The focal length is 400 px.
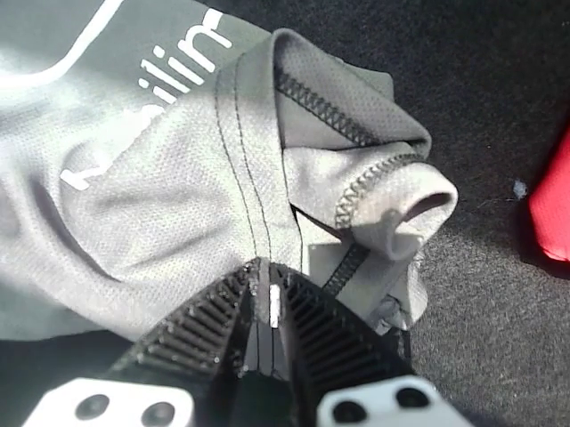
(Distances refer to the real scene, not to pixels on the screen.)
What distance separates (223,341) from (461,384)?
0.180 metres

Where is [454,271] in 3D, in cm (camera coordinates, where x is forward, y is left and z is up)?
(19.5, -8.3, -3.1)

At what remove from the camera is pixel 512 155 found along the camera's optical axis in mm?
173

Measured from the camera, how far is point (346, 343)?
9.4 centimetres

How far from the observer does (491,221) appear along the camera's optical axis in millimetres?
185

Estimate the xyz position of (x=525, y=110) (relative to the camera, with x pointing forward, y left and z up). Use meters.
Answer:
(0.166, -0.100, 0.040)

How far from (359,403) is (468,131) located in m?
0.134

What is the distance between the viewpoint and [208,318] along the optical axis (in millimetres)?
102

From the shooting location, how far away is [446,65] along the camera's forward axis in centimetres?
16.2

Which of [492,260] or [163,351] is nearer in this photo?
[163,351]

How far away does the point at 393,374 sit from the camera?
0.083 meters

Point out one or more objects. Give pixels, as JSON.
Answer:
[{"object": "grey shirt", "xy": [179, 178]}]

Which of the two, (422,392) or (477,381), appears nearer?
(422,392)

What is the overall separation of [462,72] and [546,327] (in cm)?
13.7

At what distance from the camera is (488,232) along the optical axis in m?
0.187

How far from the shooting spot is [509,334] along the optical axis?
8.16 inches

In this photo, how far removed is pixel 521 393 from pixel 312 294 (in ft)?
0.596

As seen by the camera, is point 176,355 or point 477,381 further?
point 477,381
